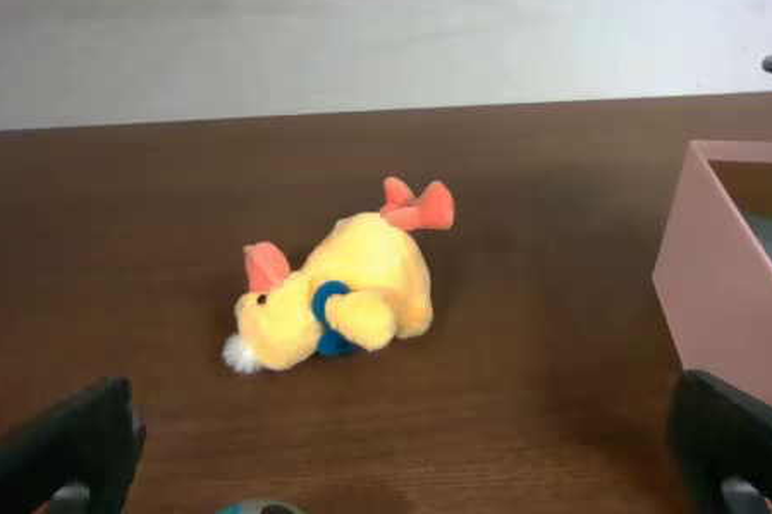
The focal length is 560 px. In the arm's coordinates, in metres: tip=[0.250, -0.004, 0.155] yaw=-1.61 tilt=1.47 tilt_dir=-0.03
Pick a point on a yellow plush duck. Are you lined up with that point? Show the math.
Yellow plush duck: at (329, 308)
Where the gripper would land if lowered vertically: below the picture
Gap right in the picture ≈ -0.046 m
Gap up in the picture ≈ 0.158 m
Picture right, in the arm's axes = (cos(yaw), sin(yaw)) = (cos(-1.61), sin(-1.61)) = (-0.039, -0.999)
Picture up, in the arm's axes = (-sin(yaw), cos(yaw)) = (0.999, -0.039)
Move = gap right × picture right + gap up × picture up = -0.046 × (-0.039, -0.999) + 0.158 × (0.999, -0.039) = (0.160, 0.040) m
Target = tip + move = (0.250, -0.004) + (0.160, 0.040) = (0.410, 0.036) m
Length of the move = √(0.160² + 0.040²) = 0.165 m
Lined up (within 0.02 m)? 0.165 ≥ 0.02, so no
